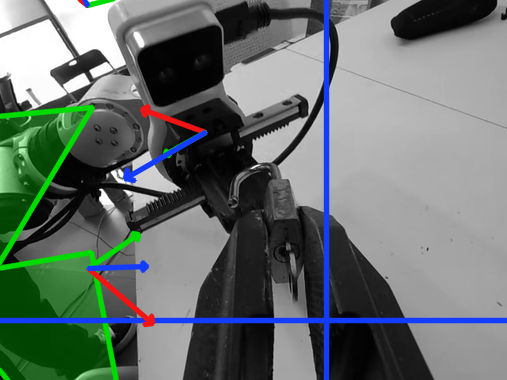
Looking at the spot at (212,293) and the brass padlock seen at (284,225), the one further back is the brass padlock seen at (284,225).
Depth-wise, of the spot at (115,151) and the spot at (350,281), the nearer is the spot at (350,281).
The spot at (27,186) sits 25.0 centimeters from the camera.
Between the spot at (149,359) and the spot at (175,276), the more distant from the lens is the spot at (175,276).
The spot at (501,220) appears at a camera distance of 21.6 centimeters.
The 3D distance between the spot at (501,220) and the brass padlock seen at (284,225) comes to 21.1 centimeters.
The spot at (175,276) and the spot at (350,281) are 23.4 centimeters apart.
